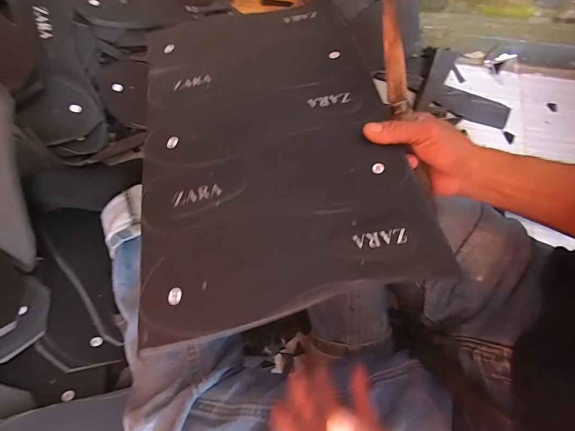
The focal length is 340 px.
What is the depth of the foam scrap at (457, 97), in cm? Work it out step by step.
Opposite edges: (417, 91), (510, 113)
Real size ≈ 17.4 cm
Size in the image = √((510 - 417)² + (113 - 91)²) = 96 px
Depth = focal length × real size / size in the image = 340 × 17.4 / 96 = 61.6 cm
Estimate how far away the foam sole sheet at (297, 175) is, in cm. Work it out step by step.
Opposite edges: (297, 6), (297, 312)
Real size ≈ 32.6 cm
Size in the image = 312 - 6 = 306 px
Depth = focal length × real size / size in the image = 340 × 32.6 / 306 = 36.2 cm
